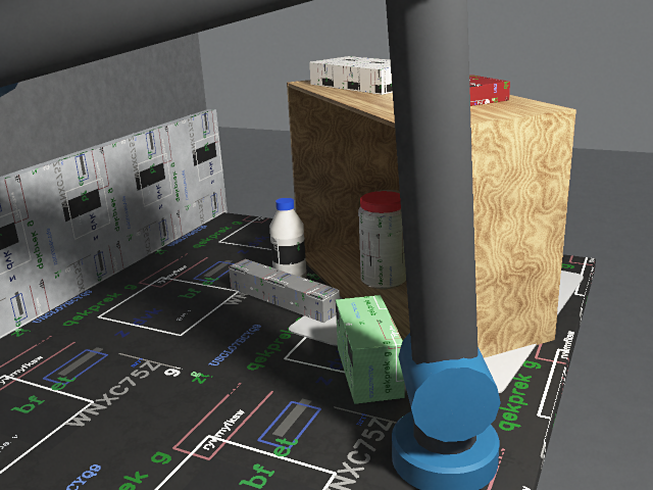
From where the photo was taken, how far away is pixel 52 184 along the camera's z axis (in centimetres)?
107.6

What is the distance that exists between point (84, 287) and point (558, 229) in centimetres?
78.7

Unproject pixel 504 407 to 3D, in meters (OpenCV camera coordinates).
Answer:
(0.214, 0.195, 0.804)

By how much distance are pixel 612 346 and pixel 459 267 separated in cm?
221.7

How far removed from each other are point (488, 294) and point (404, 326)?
0.532 feet

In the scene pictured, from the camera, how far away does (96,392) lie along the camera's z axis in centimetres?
87.5

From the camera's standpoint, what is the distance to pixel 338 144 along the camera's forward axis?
1.22 meters

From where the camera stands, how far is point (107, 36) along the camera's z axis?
53.1 centimetres

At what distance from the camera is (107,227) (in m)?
1.20

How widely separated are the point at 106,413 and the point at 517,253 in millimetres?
557

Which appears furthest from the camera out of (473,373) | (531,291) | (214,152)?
(214,152)

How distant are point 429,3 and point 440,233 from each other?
0.627 feet

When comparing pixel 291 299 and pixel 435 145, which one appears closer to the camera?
pixel 435 145

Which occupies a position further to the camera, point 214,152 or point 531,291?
point 214,152

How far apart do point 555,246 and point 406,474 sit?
0.38 meters

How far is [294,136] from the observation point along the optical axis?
1180 mm

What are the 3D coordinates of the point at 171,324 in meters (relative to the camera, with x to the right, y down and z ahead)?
(-0.240, 0.123, 1.040)

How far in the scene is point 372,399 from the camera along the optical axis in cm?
82.1

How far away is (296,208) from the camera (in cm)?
122.9

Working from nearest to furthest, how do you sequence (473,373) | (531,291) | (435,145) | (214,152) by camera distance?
(435,145) < (473,373) < (531,291) < (214,152)

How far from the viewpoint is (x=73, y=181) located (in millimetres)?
1116

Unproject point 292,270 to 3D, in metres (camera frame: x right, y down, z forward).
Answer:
(-0.058, 0.042, 1.138)
